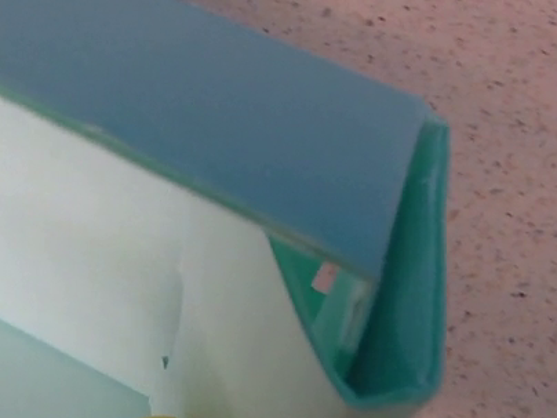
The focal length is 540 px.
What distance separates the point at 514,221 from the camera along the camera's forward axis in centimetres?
24.6

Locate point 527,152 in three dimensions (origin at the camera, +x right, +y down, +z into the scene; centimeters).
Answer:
(11.2, -2.5, 25.6)

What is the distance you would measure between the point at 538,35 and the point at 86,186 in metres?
0.235

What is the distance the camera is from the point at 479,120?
0.255 m

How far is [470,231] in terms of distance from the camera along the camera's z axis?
23.9 centimetres

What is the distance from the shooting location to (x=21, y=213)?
0.150m

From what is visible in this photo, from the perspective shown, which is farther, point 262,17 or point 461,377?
point 262,17

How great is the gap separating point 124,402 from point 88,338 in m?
0.028

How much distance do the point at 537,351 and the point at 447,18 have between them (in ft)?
0.508

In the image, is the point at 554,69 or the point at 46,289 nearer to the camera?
the point at 46,289

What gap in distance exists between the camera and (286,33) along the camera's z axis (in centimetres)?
24.4

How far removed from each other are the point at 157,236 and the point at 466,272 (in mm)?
146

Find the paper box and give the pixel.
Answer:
[255, 362]

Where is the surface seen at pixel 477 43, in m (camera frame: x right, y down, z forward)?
(0.092, -0.077, 0.266)

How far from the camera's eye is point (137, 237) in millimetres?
143

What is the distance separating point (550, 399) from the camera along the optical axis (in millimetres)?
228

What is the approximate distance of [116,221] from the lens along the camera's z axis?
0.142m

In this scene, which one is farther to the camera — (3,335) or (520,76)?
(520,76)
